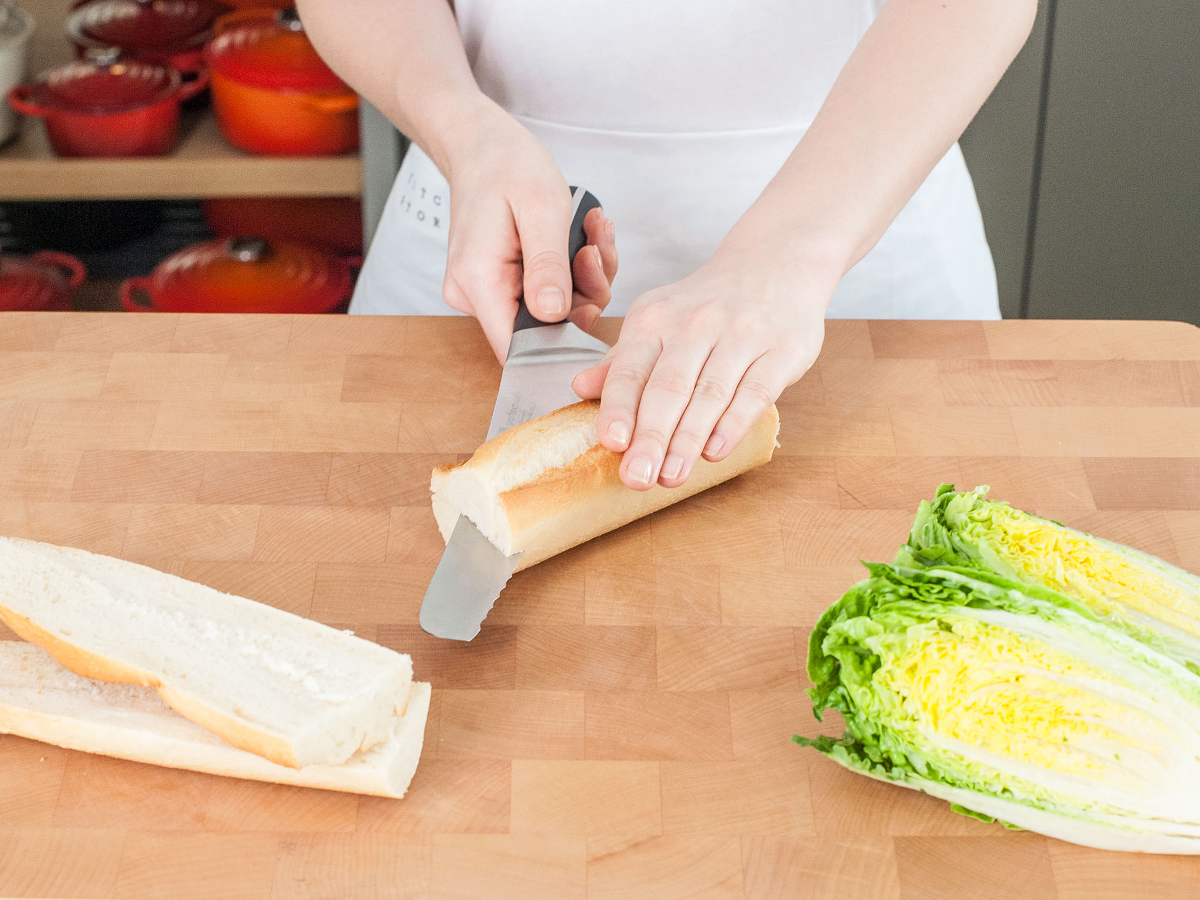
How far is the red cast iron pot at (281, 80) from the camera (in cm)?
231.1
